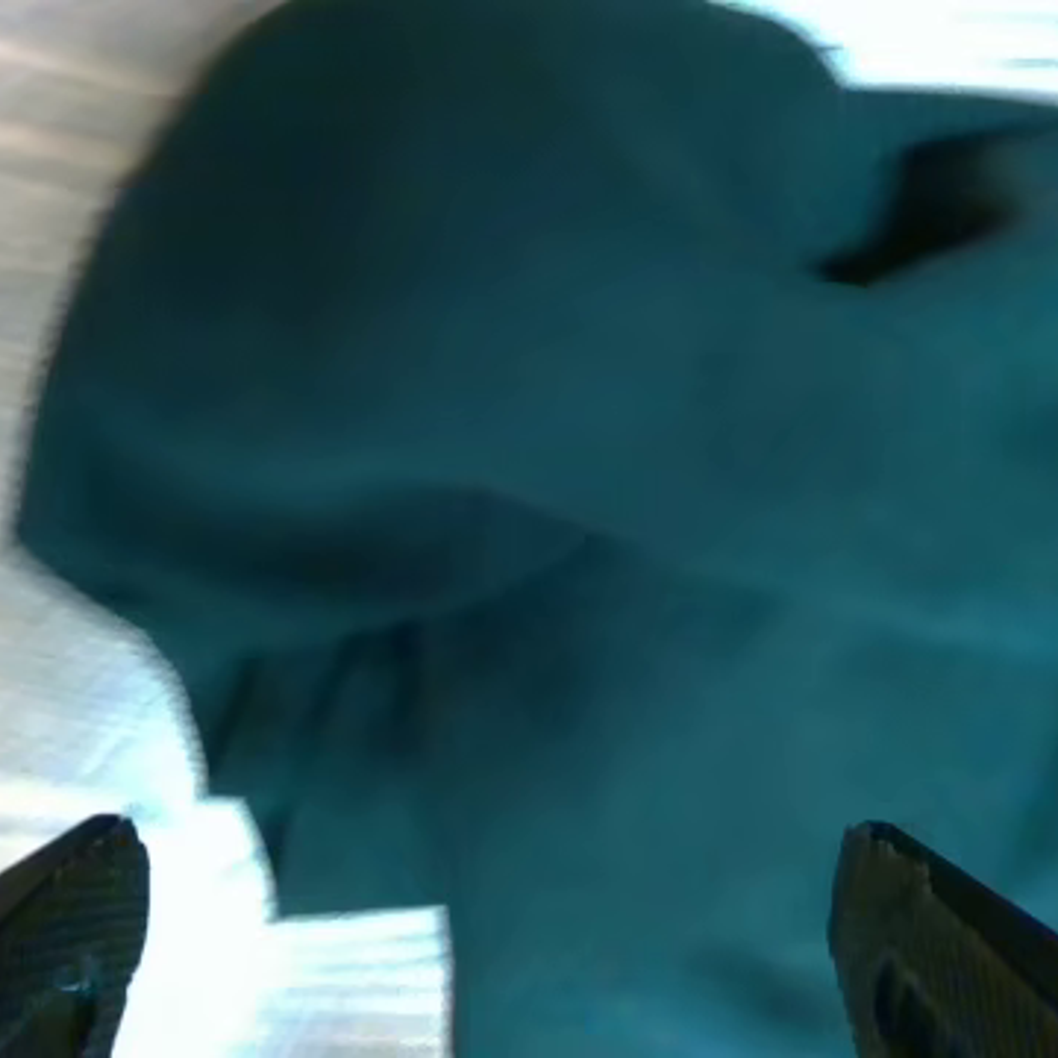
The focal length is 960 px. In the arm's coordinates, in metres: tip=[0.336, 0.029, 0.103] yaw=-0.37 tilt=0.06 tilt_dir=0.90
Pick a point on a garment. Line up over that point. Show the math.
Garment: pixel (730, 456)
Going straight down, the gripper lands at: (480, 525)
Gap right in the image ~ 0.047 m
Gap up in the image ~ 0.013 m
Image right, in the arm's axes = (cos(yaw), sin(yaw)) = (cos(-0.37), sin(-0.37)) = (0.932, -0.362)
Image up, in the arm's axes = (-sin(yaw), cos(yaw)) = (0.362, 0.932)
Move = gap right * image right + gap up * image up = 0.047 * (0.932, -0.362) + 0.013 * (0.362, 0.932) = (0.049, -0.005) m
Goal = tip + move = (0.336, 0.029) + (0.049, -0.005) = (0.385, 0.024) m
Length of the move = sqrt(0.049**2 + (-0.005)**2) = 0.049 m
Lined up to begin with (within 0.02 m)? 0.049 >= 0.02, so no
